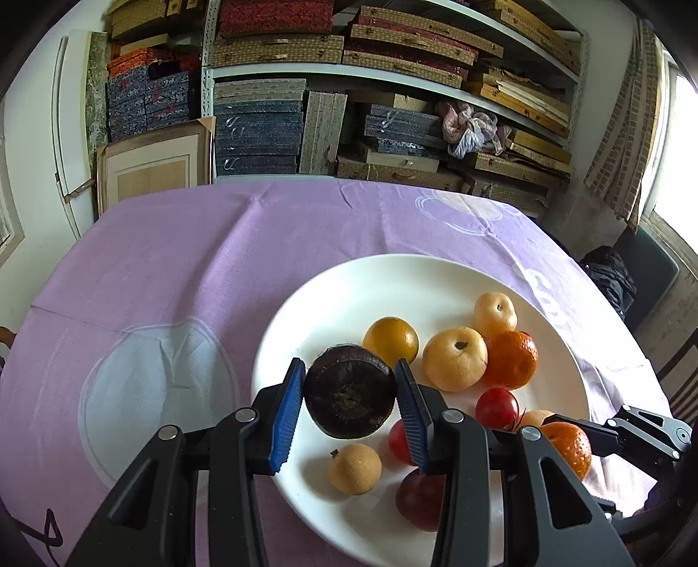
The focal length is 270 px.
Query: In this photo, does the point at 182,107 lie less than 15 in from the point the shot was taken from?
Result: no
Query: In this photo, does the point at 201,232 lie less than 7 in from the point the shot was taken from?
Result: no
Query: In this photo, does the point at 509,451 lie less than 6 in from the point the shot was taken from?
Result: yes
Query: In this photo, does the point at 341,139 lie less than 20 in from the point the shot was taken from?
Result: no
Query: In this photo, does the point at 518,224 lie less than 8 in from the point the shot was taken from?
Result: no
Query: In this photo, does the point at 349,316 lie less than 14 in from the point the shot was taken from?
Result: yes
